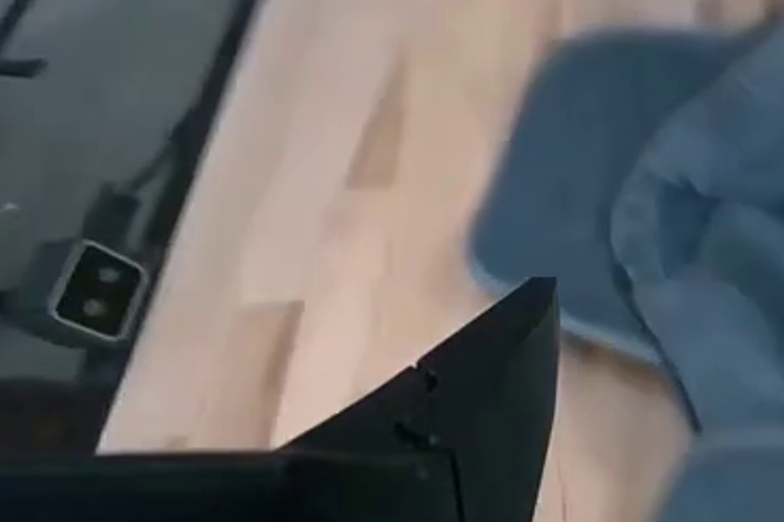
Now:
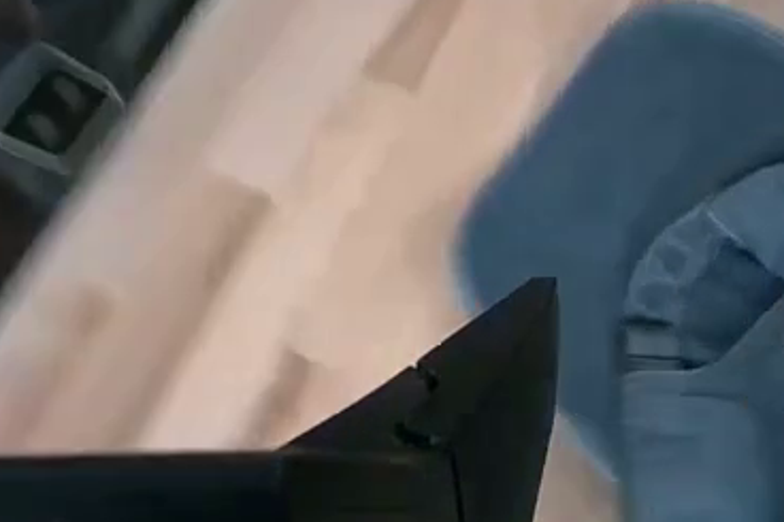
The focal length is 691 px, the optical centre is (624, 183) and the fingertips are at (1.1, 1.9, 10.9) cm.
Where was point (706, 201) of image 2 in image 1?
[642, 157]
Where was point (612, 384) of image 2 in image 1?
[621, 303]
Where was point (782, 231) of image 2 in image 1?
[702, 159]
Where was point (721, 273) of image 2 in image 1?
[673, 210]
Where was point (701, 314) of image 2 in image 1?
[669, 241]
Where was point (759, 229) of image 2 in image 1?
[686, 164]
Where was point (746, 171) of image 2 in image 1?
[660, 123]
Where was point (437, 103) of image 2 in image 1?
[413, 186]
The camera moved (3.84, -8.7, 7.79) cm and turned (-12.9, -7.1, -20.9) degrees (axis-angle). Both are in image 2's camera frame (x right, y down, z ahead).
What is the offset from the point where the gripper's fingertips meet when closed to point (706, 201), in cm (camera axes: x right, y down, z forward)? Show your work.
In image 1: (642, 157)
Lens distortion: small
With the camera's turn undone = (642, 157) rotated by (12.9, 7.1, 20.9) degrees = (766, 24)
Parallax in y = 24 - 201 = -177 px
Pixels from centre = 24 - 183 = -159 px
Depth = (focal length × move down - pixels from centre × move ahead) / parallax = (691 × (-8.7) - (-159) × 7.79) / (-177) = (-6011.7 - (-1238.61)) / (-177) = -4773.09 / (-177) = 27.0 cm
Right of the camera = (x - centre x) × depth / focal length = (706 - 624) × 27.0 / 691 = 3.2 cm
Down from the camera = (y - centre y) × depth / focal length = (201 - 183) × 27.0 / 691 = 0.7 cm
Offset = (right, down, depth) - fingertips = (3.2, 0.7, 27.0) - (1.1, 1.9, 10.9) = (2.1, -1.2, 16.1) cm
Between the fingers? no
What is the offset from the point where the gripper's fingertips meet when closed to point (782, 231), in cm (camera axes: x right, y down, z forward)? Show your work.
In image 1: (702, 159)
Lens distortion: small
With the camera's turn undone = (702, 159) rotated by (12.9, 7.1, 20.9) degrees = (825, 48)
Parallax in y = 48 - 231 = -183 px
Pixels from centre = 48 - 183 = -135 px
Depth = (focal length × move down - pixels from centre × move ahead) / parallax = (691 × (-8.7) - (-135) × 7.79) / (-183) = (-6011.7 - (-1051.65)) / (-183) = -4960.05 / (-183) = 27.1 cm
Right of the camera = (x - centre x) × depth / focal length = (782 - 624) × 27.1 / 691 = 6.2 cm
Down from the camera = (y - centre y) × depth / focal length = (231 - 183) × 27.1 / 691 = 1.9 cm
Offset = (right, down, depth) - fingertips = (6.2, 1.9, 27.1) - (1.1, 1.9, 10.9) = (5.1, 0.0, 16.2) cm
Between the fingers? no
